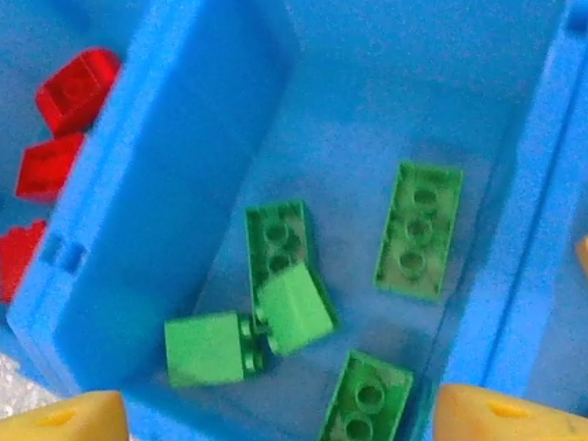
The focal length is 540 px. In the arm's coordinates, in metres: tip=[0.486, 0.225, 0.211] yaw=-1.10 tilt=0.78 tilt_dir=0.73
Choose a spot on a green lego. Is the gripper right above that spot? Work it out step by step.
Green lego: pixel (369, 401)
Going straight down, the gripper lands at: (367, 390)
Error right in the image ≈ 0.000 m
Error up in the image ≈ -0.006 m
Image right, in the arm's axes = (cos(yaw), sin(yaw)) = (cos(-1.10), sin(-1.10)) = (0.454, -0.891)
Image up, in the arm's axes = (-sin(yaw), cos(yaw)) = (0.891, 0.454)
Move = error right × image right + error up × image up = 0.000 × (0.454, -0.891) + (-0.006) × (0.891, 0.454) = (-0.005, -0.003) m
Goal = tip + move = (0.486, 0.225) + (-0.005, -0.003) = (0.481, 0.222) m
Length of the move = √((-0.005)² + (-0.003)²) = 0.006 m
Lined up (within 0.02 m)? 0.006 < 0.02, so yes
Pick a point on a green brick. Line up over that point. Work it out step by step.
Green brick: pixel (415, 251)
Going straight down, the gripper lands at: (367, 390)
Error right in the image ≈ 0.026 m
Error up in the image ≈ 0.063 m
Image right, in the arm's axes = (cos(yaw), sin(yaw)) = (cos(-1.10), sin(-1.10)) = (0.454, -0.891)
Image up, in the arm's axes = (-sin(yaw), cos(yaw)) = (0.891, 0.454)
Move = error right × image right + error up × image up = 0.026 × (0.454, -0.891) + 0.063 × (0.891, 0.454) = (0.068, 0.005) m
Goal = tip + move = (0.486, 0.225) + (0.068, 0.005) = (0.554, 0.230) m
Length of the move = √(0.068² + 0.005²) = 0.068 m
Lined up already (within 0.02 m)? 0.068 ≥ 0.02, so no
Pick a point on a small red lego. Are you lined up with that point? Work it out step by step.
Small red lego: pixel (71, 97)
Going straight down, the gripper lands at: (367, 390)
Error right in the image ≈ -0.172 m
Error up in the image ≈ 0.175 m
Image right, in the arm's axes = (cos(yaw), sin(yaw)) = (cos(-1.10), sin(-1.10)) = (0.454, -0.891)
Image up, in the arm's axes = (-sin(yaw), cos(yaw)) = (0.891, 0.454)
Move = error right × image right + error up × image up = -0.172 × (0.454, -0.891) + 0.175 × (0.891, 0.454) = (0.078, 0.233) m
Goal = tip + move = (0.486, 0.225) + (0.078, 0.233) = (0.564, 0.458) m
Length of the move = √(0.078² + 0.233²) = 0.246 m
Lined up (within 0.02 m)? 0.246 ≥ 0.02, so no
